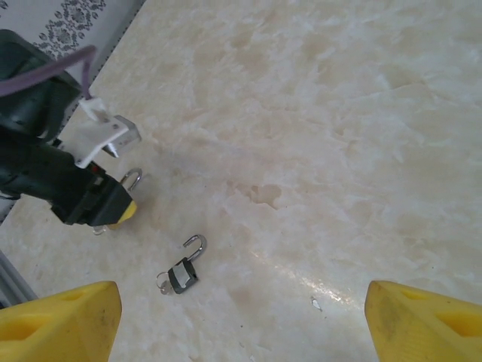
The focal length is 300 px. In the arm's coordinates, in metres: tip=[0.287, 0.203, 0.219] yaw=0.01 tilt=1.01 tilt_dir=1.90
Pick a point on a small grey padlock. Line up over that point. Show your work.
Small grey padlock: pixel (181, 274)
Spot straight below the gripper: (348, 321)
Gap right in the image ≈ -0.172 m
Gap up in the image ≈ 0.053 m
Image right, in the arm's axes = (cos(yaw), sin(yaw)) = (cos(0.01), sin(0.01)) = (1.000, 0.010)
Image up, in the arm's axes = (-sin(yaw), cos(yaw)) = (-0.010, 1.000)
Move = gap right × image right + gap up × image up = -0.172 × (1.000, 0.010) + 0.053 × (-0.010, 1.000) = (-0.173, 0.051) m
Target = tip + move = (0.287, 0.203) + (-0.173, 0.051) = (0.114, 0.254) m
Length of the move = √((-0.173)² + 0.051²) = 0.180 m
Lined up already (within 0.02 m)? 0.180 ≥ 0.02, so no
